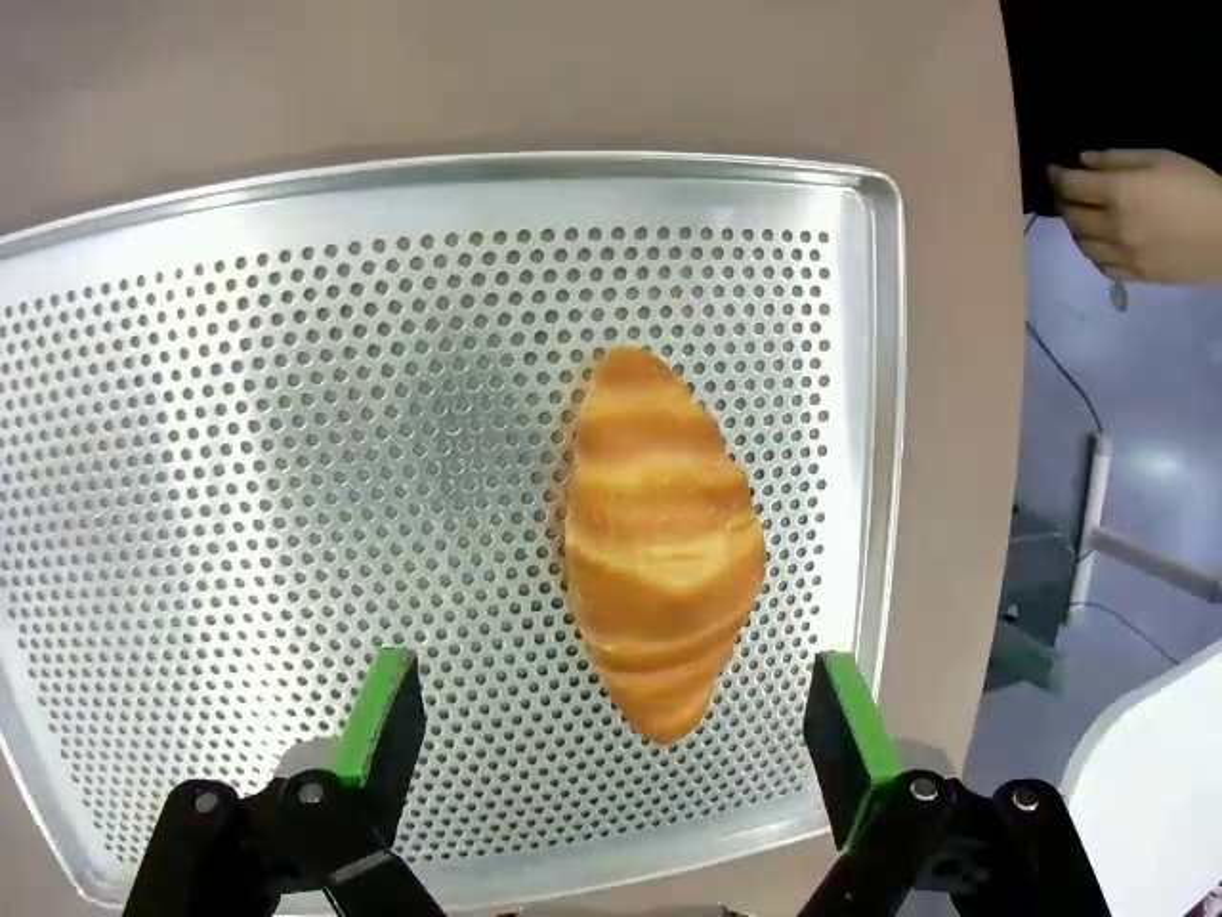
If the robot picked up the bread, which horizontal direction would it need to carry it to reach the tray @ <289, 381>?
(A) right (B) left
(B) left
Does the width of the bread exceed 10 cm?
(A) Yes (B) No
(B) No
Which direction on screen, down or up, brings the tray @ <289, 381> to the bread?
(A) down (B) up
(A) down
